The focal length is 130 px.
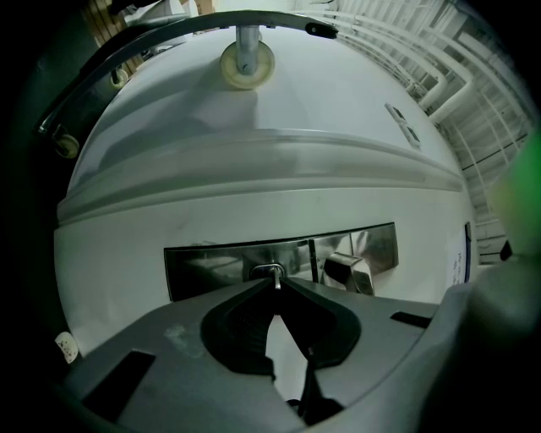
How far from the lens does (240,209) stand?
0.478 ft

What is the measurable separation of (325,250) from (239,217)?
0.334ft

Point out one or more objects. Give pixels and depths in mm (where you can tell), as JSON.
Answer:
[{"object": "lever handle", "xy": [348, 271], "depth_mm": 90}, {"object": "small silver key", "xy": [270, 274]}, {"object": "steel lock plate", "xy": [219, 269], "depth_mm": 124}]

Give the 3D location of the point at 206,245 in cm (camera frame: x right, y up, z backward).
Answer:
(-7.2, -3.3, -13.0)

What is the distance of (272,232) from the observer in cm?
13.9

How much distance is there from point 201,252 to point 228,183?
0.09 metres

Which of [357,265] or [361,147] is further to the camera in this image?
[361,147]

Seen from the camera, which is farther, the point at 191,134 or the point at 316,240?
the point at 191,134

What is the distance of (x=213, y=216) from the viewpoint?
0.465 feet

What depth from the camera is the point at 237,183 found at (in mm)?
159

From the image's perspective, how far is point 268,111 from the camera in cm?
21.2

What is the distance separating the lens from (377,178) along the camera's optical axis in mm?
179

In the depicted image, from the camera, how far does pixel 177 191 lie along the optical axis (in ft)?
0.50

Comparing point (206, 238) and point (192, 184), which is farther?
point (192, 184)

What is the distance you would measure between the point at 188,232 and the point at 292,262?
125 mm

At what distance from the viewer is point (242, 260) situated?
0.420ft

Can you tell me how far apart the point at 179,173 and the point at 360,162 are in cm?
28.8

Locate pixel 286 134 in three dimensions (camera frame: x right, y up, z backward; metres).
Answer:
(0.022, 0.129, -0.183)
